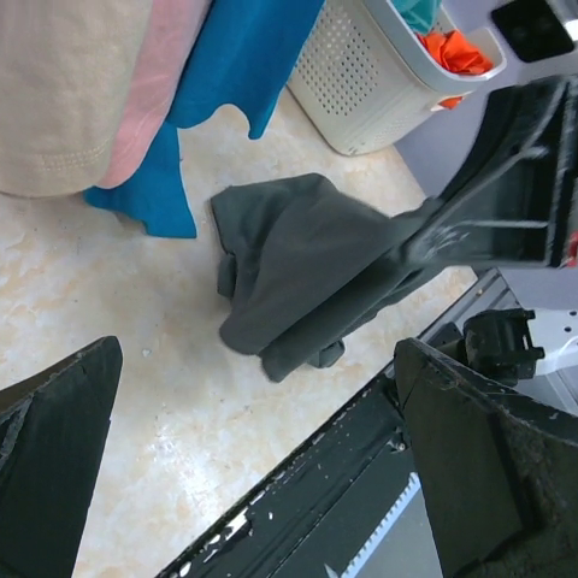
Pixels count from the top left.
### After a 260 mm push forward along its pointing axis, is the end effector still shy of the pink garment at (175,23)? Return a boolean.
false

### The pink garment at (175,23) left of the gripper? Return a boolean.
true

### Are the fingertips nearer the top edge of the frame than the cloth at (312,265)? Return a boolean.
false

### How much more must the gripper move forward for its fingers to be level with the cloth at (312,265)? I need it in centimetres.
11.5

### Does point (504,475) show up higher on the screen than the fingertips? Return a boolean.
false

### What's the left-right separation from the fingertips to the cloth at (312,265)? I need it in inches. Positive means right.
1.3

